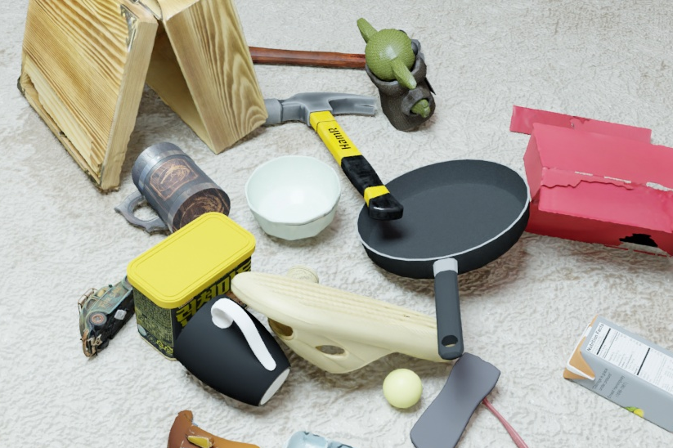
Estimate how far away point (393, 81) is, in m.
1.03
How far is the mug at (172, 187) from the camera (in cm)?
91.2
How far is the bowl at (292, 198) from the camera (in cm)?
92.1
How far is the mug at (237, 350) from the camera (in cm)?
73.9
